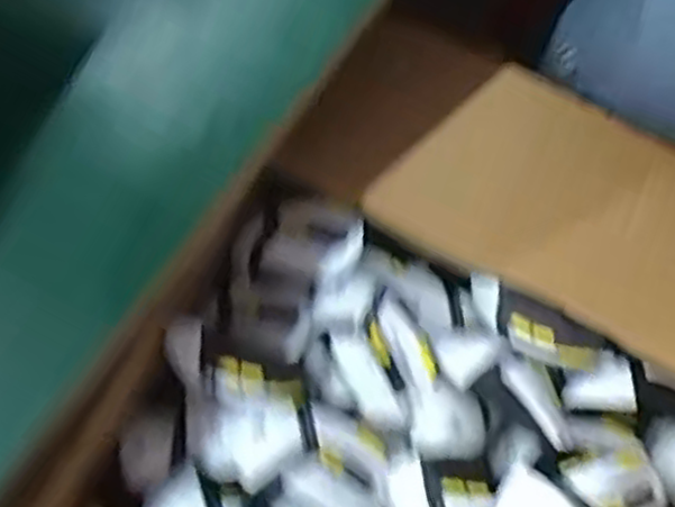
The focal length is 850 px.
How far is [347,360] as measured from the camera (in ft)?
2.12

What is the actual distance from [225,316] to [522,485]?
10.25 inches

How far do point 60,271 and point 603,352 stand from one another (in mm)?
393

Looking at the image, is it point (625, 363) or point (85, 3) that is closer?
point (85, 3)

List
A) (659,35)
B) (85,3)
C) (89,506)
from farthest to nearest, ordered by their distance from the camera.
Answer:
(89,506), (659,35), (85,3)

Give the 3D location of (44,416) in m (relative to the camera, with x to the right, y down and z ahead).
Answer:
(-0.199, 0.110, 0.605)

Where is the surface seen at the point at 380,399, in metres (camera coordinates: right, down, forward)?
(0.032, 0.108, 0.645)

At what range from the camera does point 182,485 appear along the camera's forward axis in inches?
26.21

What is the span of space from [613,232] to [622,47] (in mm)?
145

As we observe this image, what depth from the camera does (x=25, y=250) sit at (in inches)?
21.26

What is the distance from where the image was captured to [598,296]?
0.65 m

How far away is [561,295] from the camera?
64.6 cm

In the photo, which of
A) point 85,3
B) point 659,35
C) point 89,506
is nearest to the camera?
point 85,3

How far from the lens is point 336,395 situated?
2.152 ft

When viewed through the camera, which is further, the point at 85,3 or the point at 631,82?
the point at 631,82

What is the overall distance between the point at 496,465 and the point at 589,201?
0.22 metres

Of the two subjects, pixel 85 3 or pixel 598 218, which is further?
pixel 598 218

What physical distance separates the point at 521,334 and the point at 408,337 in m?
0.09

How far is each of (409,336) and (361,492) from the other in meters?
0.12

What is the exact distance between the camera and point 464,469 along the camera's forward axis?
65.2cm

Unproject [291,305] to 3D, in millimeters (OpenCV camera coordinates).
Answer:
(-37, 41, 700)

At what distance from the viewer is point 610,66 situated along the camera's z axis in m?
0.67

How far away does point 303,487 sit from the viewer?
2.016ft
